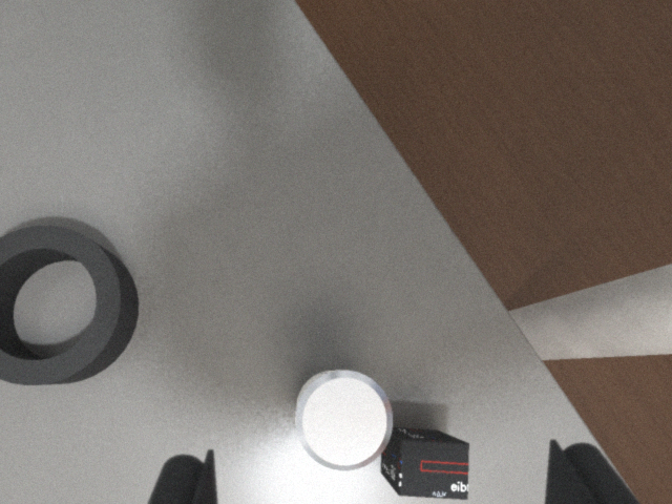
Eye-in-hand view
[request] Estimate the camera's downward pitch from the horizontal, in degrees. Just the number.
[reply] 78
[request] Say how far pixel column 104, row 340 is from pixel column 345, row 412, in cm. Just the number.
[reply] 18
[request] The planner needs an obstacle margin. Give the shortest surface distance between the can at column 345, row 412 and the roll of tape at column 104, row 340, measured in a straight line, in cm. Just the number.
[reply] 13
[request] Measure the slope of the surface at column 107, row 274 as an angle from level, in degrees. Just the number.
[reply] 0
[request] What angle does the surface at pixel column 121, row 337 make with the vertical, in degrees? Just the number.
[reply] 0
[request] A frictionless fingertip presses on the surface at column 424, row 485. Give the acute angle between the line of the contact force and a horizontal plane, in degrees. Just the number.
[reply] 90
